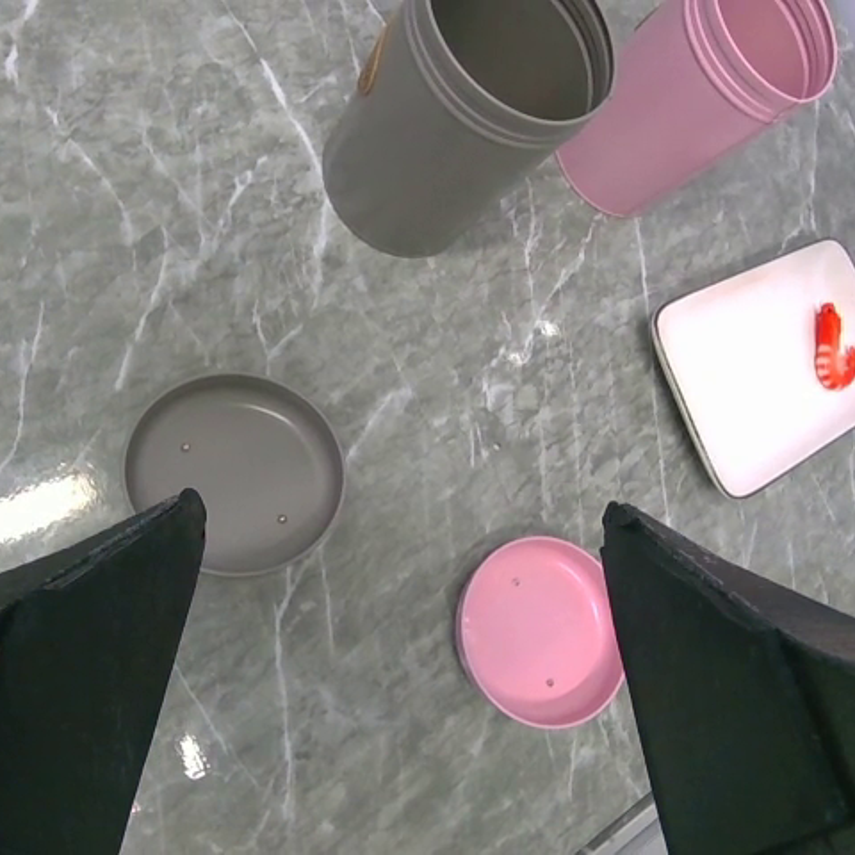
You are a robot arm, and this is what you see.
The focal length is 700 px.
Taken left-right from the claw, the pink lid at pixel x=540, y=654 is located 7 cm to the right.
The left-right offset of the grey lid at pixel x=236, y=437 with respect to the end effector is 10 cm to the left.
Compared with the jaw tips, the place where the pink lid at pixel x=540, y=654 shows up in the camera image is lower.
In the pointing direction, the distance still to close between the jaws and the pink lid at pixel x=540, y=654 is 9 cm.
